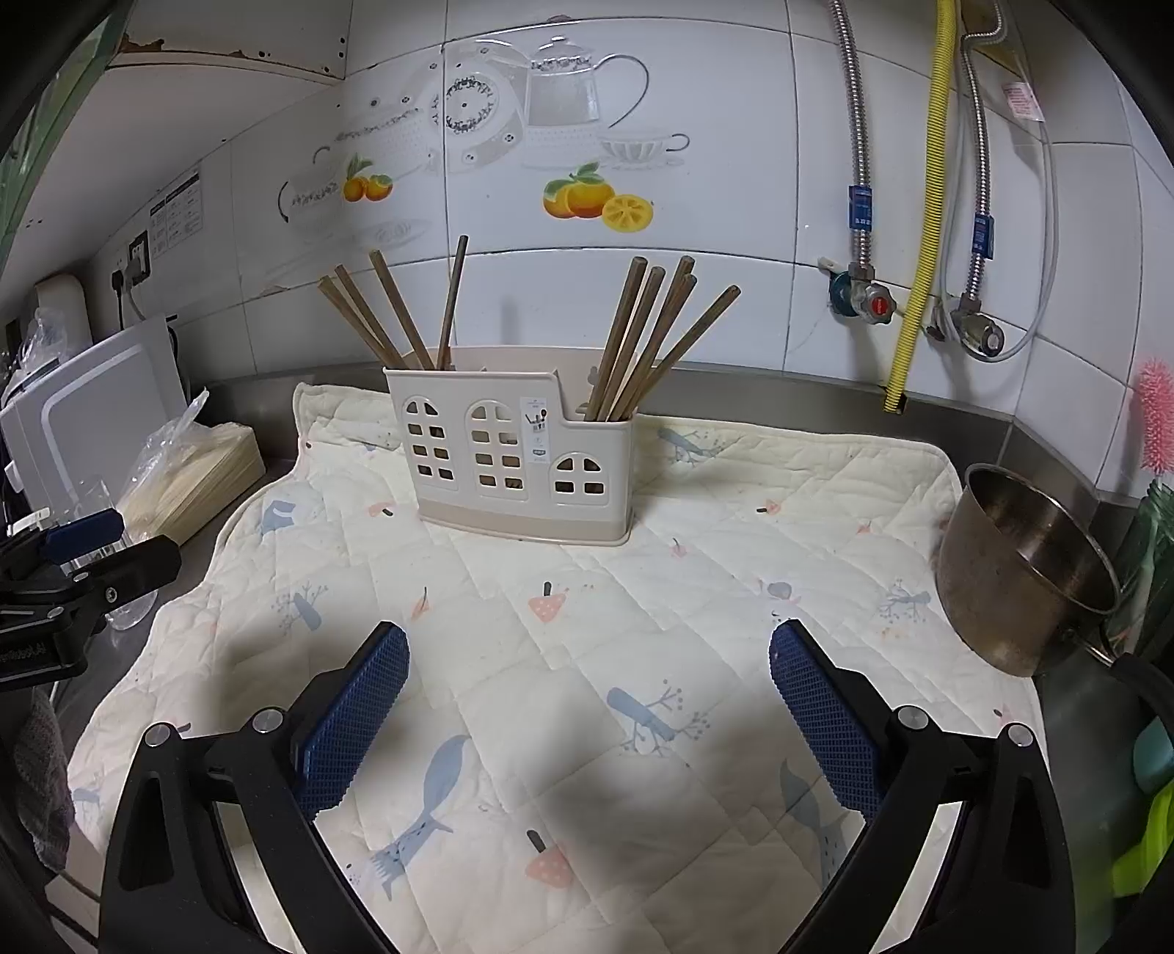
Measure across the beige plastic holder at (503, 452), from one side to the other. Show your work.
Real size ≈ 15.6 cm
Edges: (504, 536), (510, 346)
Size in pixels = √((510 - 504)² + (536 - 346)²) = 190 px
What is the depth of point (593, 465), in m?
0.327
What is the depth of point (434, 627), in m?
0.290
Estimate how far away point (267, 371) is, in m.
0.491
